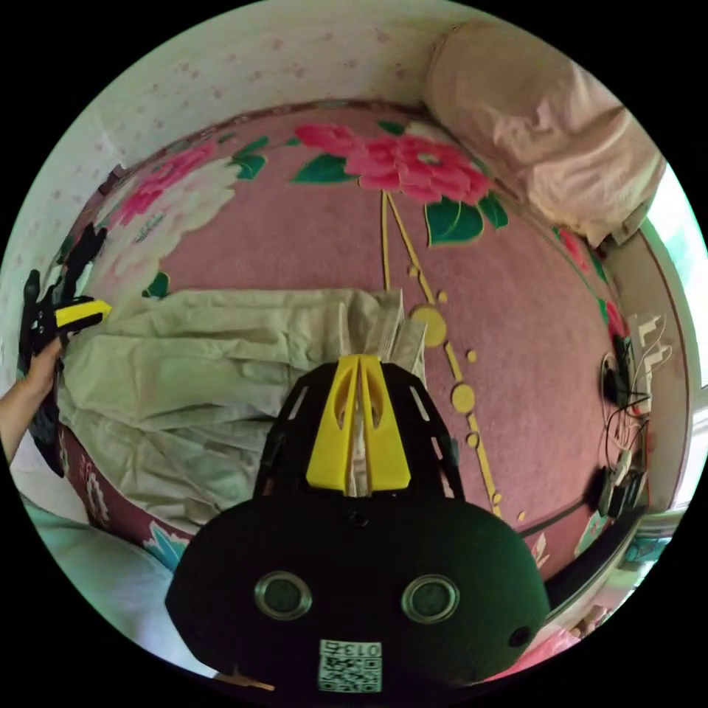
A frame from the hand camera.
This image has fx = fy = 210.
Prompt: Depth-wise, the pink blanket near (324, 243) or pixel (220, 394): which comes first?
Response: pixel (220, 394)

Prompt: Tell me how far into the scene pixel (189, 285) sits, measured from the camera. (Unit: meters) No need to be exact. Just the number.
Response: 0.25

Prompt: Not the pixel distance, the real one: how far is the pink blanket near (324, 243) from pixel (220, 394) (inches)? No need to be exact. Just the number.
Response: 10

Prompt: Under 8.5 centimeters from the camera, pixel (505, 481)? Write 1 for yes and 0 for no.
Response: 0

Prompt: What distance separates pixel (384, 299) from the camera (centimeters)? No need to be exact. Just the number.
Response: 23

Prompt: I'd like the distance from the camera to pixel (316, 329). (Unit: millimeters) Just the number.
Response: 217

